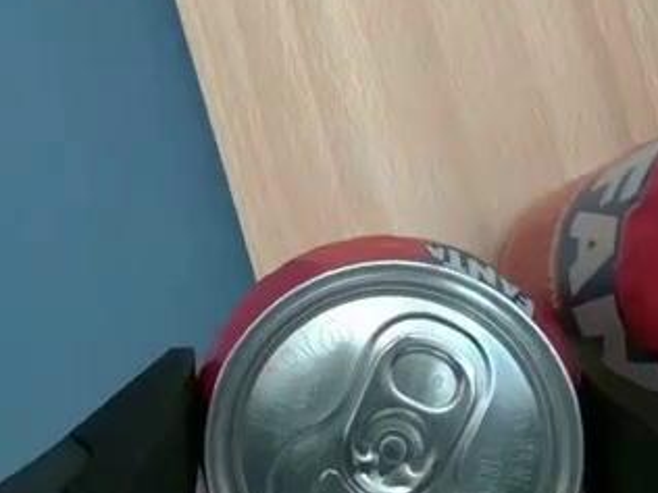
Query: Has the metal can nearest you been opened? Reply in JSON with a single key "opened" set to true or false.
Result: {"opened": false}
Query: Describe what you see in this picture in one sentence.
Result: A silver-topped red can sits between dark gripper fingers, with another red item to its right, over a light wood-grain surface next to a blue area.
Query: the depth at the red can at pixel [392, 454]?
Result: Approximately 0.090 m
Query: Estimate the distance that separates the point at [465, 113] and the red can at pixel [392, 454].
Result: Approximately 0.185 m
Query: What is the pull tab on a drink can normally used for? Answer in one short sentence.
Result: It is used to open the can.
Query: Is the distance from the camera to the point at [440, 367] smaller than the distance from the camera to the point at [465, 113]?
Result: Yes
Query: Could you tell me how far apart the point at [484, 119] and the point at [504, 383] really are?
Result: Approximately 0.177 m
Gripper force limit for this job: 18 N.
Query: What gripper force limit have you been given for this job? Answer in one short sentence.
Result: The gripper force limit is 18 N.
